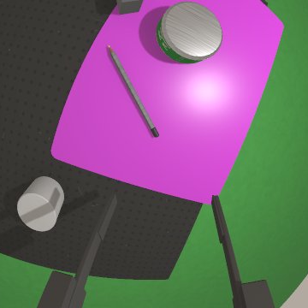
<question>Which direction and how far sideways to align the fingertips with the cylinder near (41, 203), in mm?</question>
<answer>142 mm to the left</answer>
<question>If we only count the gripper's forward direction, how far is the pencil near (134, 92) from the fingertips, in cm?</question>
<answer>~10.9 cm</answer>
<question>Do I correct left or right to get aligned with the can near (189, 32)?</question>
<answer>right</answer>
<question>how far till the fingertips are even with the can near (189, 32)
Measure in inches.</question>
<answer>~4.6 in</answer>
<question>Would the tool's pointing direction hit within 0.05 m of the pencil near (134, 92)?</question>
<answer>no</answer>
